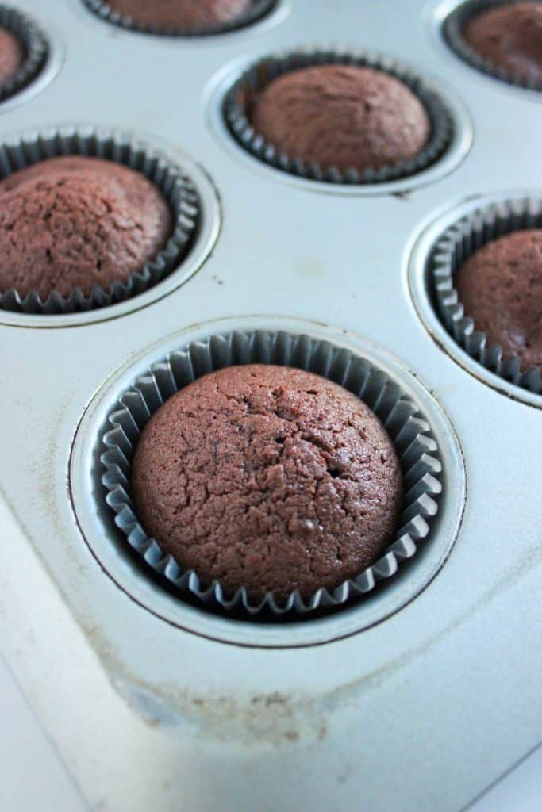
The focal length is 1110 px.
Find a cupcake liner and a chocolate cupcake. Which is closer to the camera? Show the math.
Cupcake liner: pixel (282, 355), depth ≈ 24.2 cm
Chocolate cupcake: pixel (268, 480), depth ≈ 21.1 cm
Depths: 21.1 < 24.2
Answer: chocolate cupcake
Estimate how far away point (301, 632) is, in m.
0.198
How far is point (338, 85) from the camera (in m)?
0.302
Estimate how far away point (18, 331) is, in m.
0.240
